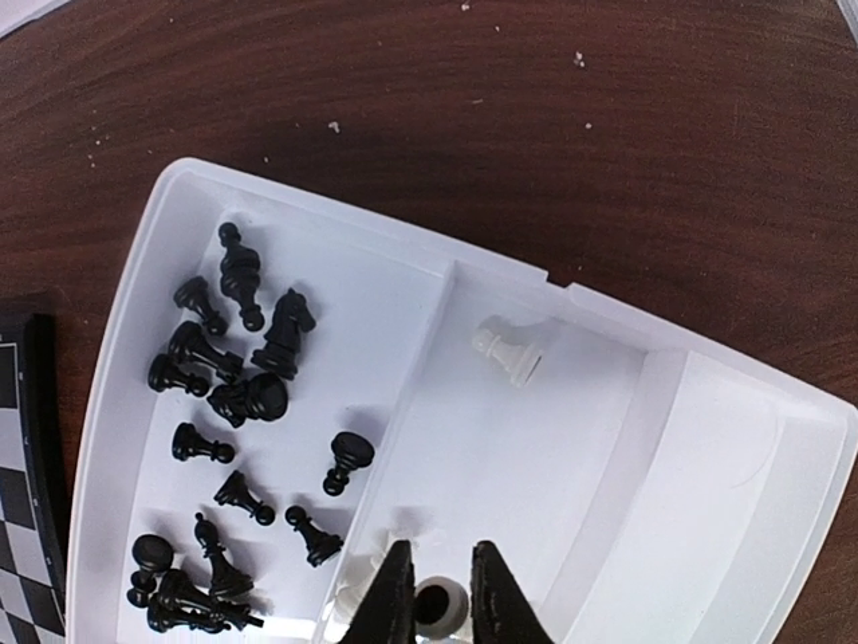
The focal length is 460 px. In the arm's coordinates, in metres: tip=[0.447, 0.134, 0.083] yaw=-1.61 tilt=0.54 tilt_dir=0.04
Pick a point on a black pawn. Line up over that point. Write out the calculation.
Black pawn: at (323, 544)
Spot straight below the gripper: (442, 562)
Gap right in the picture ~ -0.046 m
Gap up in the picture ~ -0.020 m (measured parallel to the ground, though from here the point appears above the landing spot)
Picture right, in the arm's axes = (cos(yaw), sin(yaw)) = (cos(-1.61), sin(-1.61)) = (-0.039, -0.999)
Picture up, in the arm's axes = (-sin(yaw), cos(yaw)) = (0.999, -0.039)
Move = gap right * picture right + gap up * picture up = -0.046 * (-0.039, -0.999) + (-0.020) * (0.999, -0.039) = (-0.018, 0.047) m
Target = tip + move = (0.447, 0.134) + (-0.018, 0.047) = (0.429, 0.181) m
Length of the move = sqrt((-0.018)**2 + 0.047**2) = 0.050 m
Already lined up (within 0.02 m)? 0.050 >= 0.02, so no
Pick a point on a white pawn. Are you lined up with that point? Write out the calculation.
White pawn: at (519, 358)
Spot straight below the gripper: (442, 562)
Gap right in the picture ~ 0.024 m
Gap up in the picture ~ 0.048 m
Picture right, in the arm's axes = (cos(yaw), sin(yaw)) = (cos(-1.61), sin(-1.61)) = (-0.039, -0.999)
Picture up, in the arm's axes = (-sin(yaw), cos(yaw)) = (0.999, -0.039)
Move = gap right * picture right + gap up * picture up = 0.024 * (-0.039, -0.999) + 0.048 * (0.999, -0.039) = (0.047, -0.026) m
Target = tip + move = (0.447, 0.134) + (0.047, -0.026) = (0.494, 0.108) m
Length of the move = sqrt(0.047**2 + (-0.026)**2) = 0.054 m
Lined up (within 0.02 m)? 0.054 >= 0.02, so no
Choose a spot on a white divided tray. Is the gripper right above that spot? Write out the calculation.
White divided tray: at (657, 486)
Spot straight below the gripper: (442, 562)
Gap right in the picture ~ 0.080 m
Gap up in the picture ~ -0.004 m
Picture right, in the arm's axes = (cos(yaw), sin(yaw)) = (cos(-1.61), sin(-1.61)) = (-0.039, -0.999)
Picture up, in the arm's axes = (-sin(yaw), cos(yaw)) = (0.999, -0.039)
Move = gap right * picture right + gap up * picture up = 0.080 * (-0.039, -0.999) + (-0.004) * (0.999, -0.039) = (-0.007, -0.080) m
Target = tip + move = (0.447, 0.134) + (-0.007, -0.080) = (0.440, 0.054) m
Length of the move = sqrt((-0.007)**2 + (-0.080)**2) = 0.080 m
Lined up (within 0.02 m)? 0.080 >= 0.02, so no
